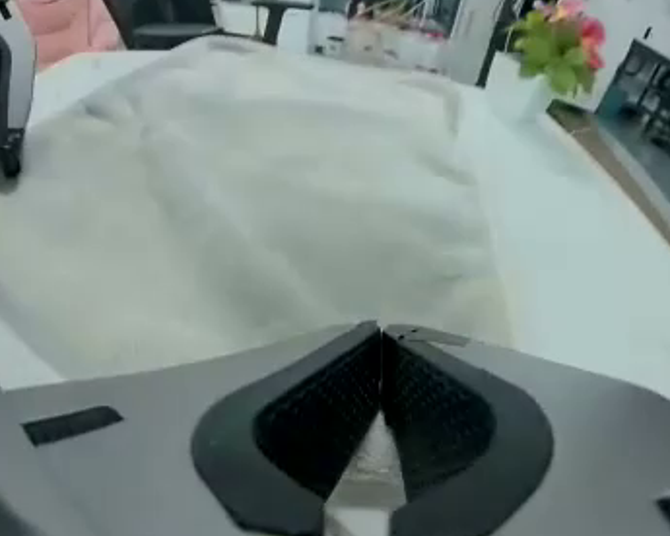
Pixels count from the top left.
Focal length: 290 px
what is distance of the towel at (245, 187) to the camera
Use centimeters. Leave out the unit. 17.2
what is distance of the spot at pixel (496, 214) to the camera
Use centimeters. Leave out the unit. 18.0
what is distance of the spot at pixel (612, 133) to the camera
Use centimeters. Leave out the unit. 148.5
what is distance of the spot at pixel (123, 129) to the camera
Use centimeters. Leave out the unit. 19.7
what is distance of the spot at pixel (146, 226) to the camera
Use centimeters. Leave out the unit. 15.1
